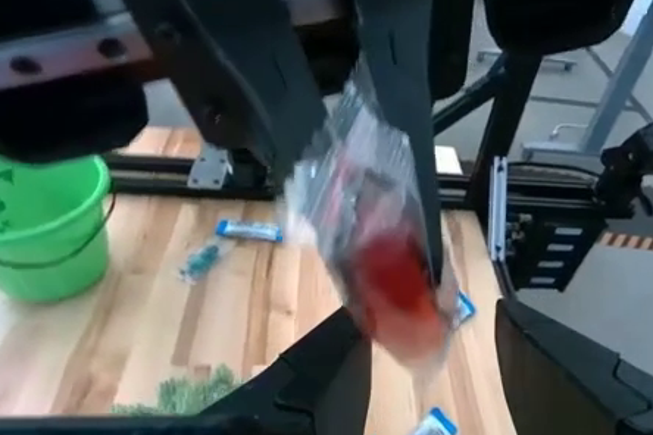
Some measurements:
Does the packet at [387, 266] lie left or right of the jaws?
Left
